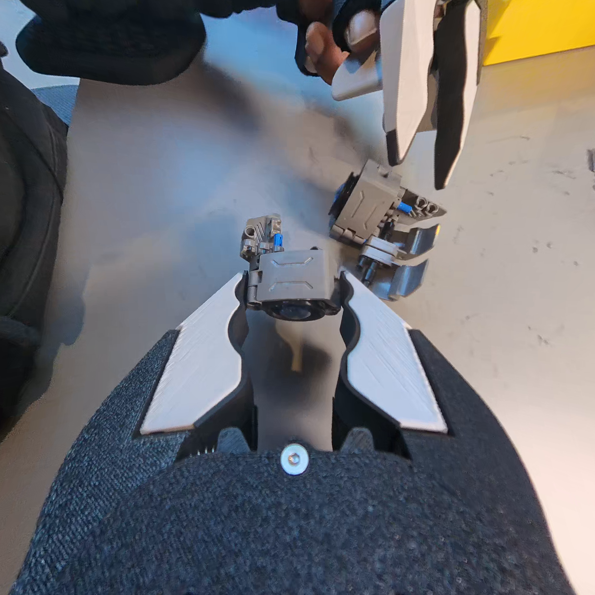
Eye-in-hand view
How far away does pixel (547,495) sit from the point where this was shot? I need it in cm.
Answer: 13.2 centimeters
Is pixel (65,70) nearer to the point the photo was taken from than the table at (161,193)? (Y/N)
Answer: N
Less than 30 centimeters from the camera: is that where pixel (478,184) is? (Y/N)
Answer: Y
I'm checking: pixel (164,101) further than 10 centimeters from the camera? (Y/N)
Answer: Y
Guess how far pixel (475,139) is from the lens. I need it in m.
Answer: 0.220 meters
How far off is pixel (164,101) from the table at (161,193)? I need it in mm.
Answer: 111 millimeters
